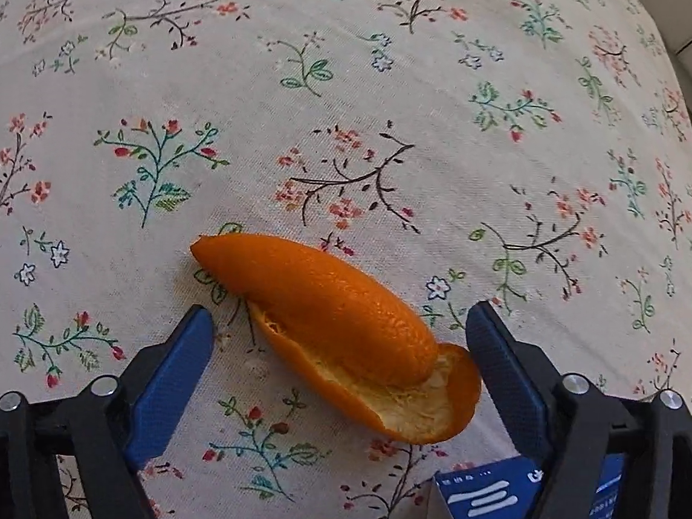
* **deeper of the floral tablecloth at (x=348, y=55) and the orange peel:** floral tablecloth
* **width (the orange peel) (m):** 0.04
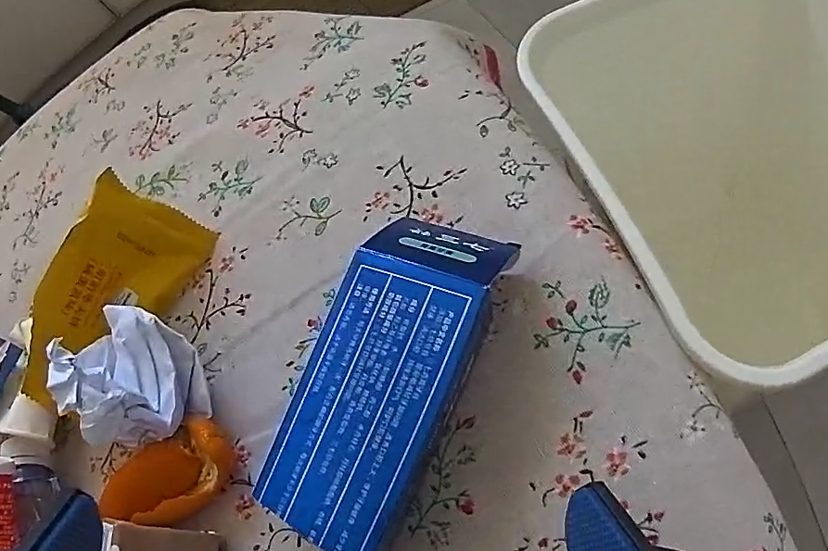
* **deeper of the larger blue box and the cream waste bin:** cream waste bin
